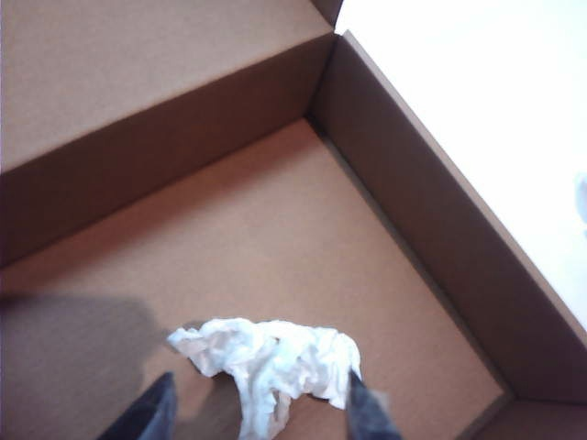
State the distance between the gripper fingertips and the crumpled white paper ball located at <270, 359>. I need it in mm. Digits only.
61
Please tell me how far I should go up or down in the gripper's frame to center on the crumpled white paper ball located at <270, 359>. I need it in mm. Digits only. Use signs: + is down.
41
